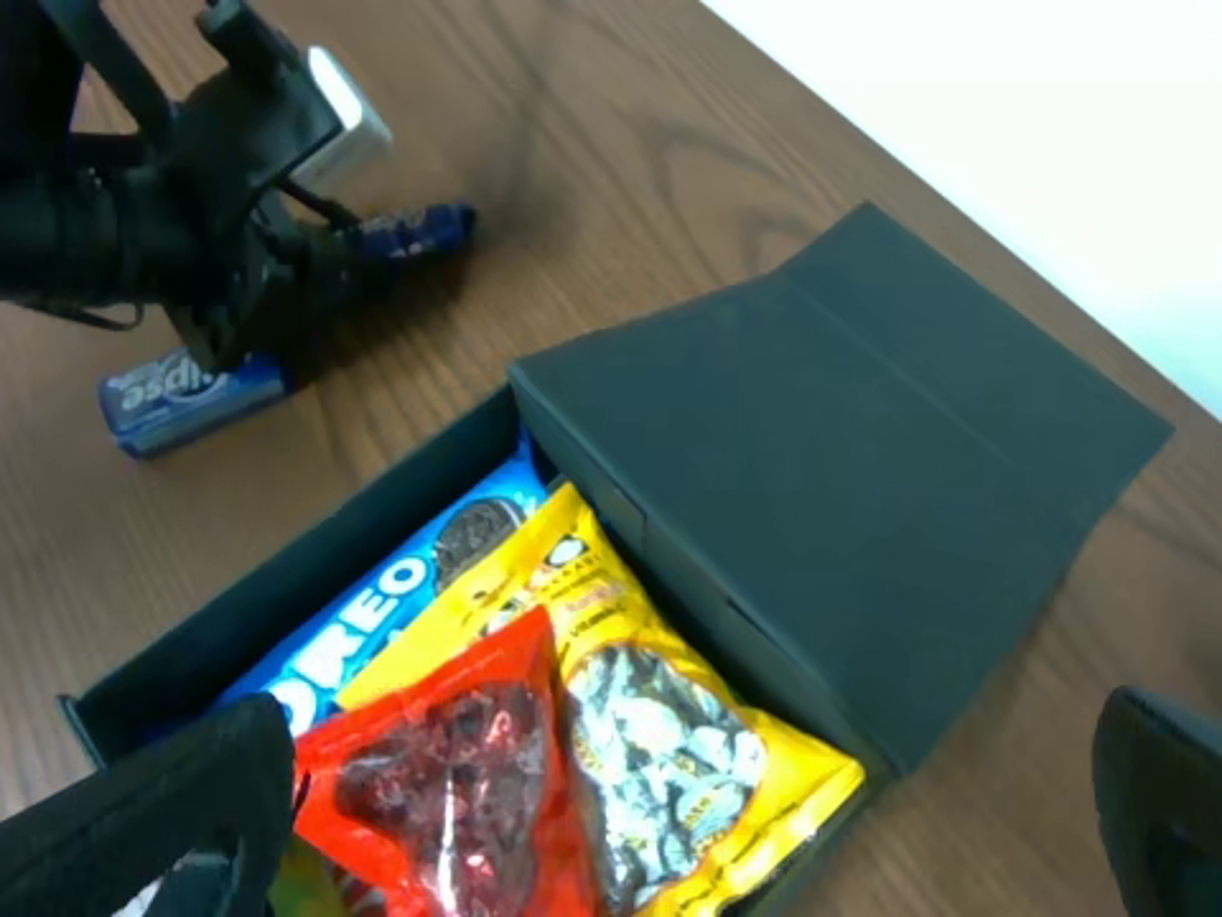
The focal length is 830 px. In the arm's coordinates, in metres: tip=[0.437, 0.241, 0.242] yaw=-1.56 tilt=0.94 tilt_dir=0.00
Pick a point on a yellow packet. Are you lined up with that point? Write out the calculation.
Yellow packet: pixel (719, 788)
Going straight down, the gripper lands at: (666, 860)
Error right in the image ≈ 0.016 m
Error up in the image ≈ 0.022 m
Image right, in the arm's axes = (cos(yaw), sin(yaw)) = (cos(-1.56), sin(-1.56)) = (0.011, -1.000)
Image up, in the arm's axes = (-sin(yaw), cos(yaw)) = (1.000, 0.011)
Move = error right × image right + error up × image up = 0.016 × (0.011, -1.000) + 0.022 × (1.000, 0.011) = (0.022, -0.016) m
New position = tip + move = (0.437, 0.241) + (0.022, -0.016) = (0.459, 0.225) m
Length of the move = √(0.022² + (-0.016)²) = 0.027 m
Lined up (within 0.02 m)? 0.027 ≥ 0.02, so no
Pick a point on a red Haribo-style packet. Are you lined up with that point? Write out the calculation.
Red Haribo-style packet: pixel (441, 813)
Going straight down, the gripper lands at: (666, 860)
Error right in the image ≈ -0.069 m
Error up in the image ≈ 0.011 m
Image right, in the arm's axes = (cos(yaw), sin(yaw)) = (cos(-1.56), sin(-1.56)) = (0.011, -1.000)
Image up, in the arm's axes = (-sin(yaw), cos(yaw)) = (1.000, 0.011)
Move = error right × image right + error up × image up = -0.069 × (0.011, -1.000) + 0.011 × (1.000, 0.011) = (0.010, 0.069) m
New position = tip + move = (0.437, 0.241) + (0.010, 0.069) = (0.447, 0.310) m
Length of the move = √(0.010² + 0.069²) = 0.070 m
Lined up (within 0.02 m)? 0.070 ≥ 0.02, so no
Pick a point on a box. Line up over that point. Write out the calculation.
Box: pixel (849, 457)
Going straight down, the gripper lands at: (666, 860)
Error right in the image ≈ 0.074 m
Error up in the image ≈ 0.155 m
Image right, in the arm's axes = (cos(yaw), sin(yaw)) = (cos(-1.56), sin(-1.56)) = (0.011, -1.000)
Image up, in the arm's axes = (-sin(yaw), cos(yaw)) = (1.000, 0.011)
Move = error right × image right + error up × image up = 0.074 × (0.011, -1.000) + 0.155 × (1.000, 0.011) = (0.156, -0.072) m
New position = tip + move = (0.437, 0.241) + (0.156, -0.072) = (0.593, 0.169) m
Length of the move = √(0.156² + (-0.072)²) = 0.172 m
Lined up before moving (within 0.02 m)? 0.172 ≥ 0.02, so no
